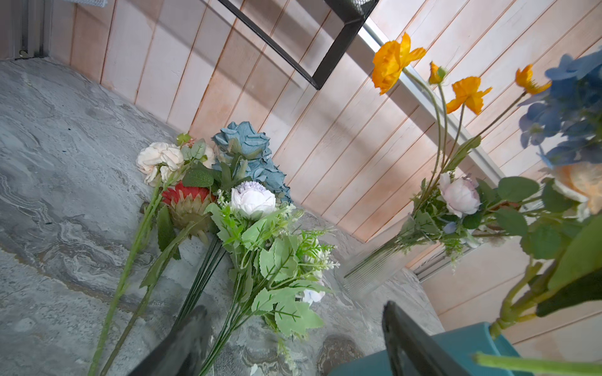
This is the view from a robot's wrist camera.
Prompt: Suppose the planner flips the frame vertically. Which side, left or right, holds the thick green stem @ column 149, row 213?
Response: left

Prompt: After img = np.flipud(img), which side of the thick green stem @ column 149, row 213 is the blue vase @ column 469, row 340 on, left or right?
Response: right

Prompt: If the items were numbered upward starting from the bottom of the picture, which of the blue vase @ column 469, row 340 or the thick green stem @ column 149, row 213 gets the smaller number?
Response: the blue vase

Prompt: Going by the picture, should the blue vase @ column 469, row 340 be shifted left or right to make it more off-centre?
Response: right

